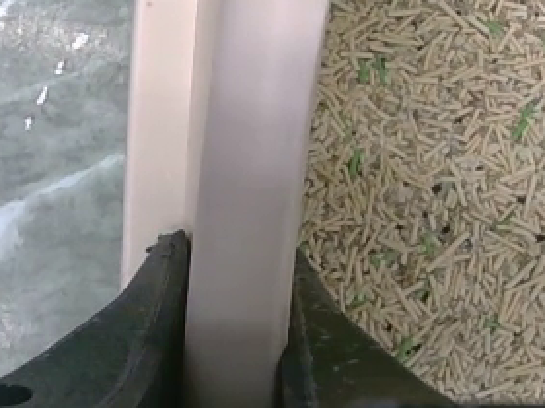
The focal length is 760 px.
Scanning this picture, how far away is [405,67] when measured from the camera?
224 millimetres

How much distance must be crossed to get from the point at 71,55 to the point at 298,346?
16.0 centimetres

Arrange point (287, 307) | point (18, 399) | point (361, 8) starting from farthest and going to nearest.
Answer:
1. point (361, 8)
2. point (287, 307)
3. point (18, 399)

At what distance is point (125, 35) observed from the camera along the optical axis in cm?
22.8

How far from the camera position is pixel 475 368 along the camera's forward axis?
0.233 metres

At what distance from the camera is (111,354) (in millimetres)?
90

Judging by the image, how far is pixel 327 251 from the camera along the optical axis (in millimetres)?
223

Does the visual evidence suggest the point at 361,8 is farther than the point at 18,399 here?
Yes

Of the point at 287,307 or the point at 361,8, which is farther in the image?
the point at 361,8

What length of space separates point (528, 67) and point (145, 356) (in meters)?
0.179

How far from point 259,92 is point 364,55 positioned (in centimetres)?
14.2

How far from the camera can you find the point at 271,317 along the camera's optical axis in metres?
0.093

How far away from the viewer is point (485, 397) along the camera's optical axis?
23.3 cm

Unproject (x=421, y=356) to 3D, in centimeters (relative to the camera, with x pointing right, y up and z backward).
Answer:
(4.4, -4.5, -23.0)

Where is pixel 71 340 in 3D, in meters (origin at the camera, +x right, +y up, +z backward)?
(-0.025, -0.017, -0.095)

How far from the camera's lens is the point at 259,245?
0.091m

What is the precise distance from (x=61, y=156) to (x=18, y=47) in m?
0.034

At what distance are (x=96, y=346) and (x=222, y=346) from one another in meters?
0.015

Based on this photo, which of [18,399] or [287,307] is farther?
[287,307]

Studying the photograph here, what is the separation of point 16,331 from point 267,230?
16.4cm

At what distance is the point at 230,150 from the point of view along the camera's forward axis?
8.8 centimetres

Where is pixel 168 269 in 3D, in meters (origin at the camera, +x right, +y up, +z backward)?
(-0.017, -0.011, -0.125)

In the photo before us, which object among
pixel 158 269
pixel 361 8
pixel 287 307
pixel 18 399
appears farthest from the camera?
pixel 361 8
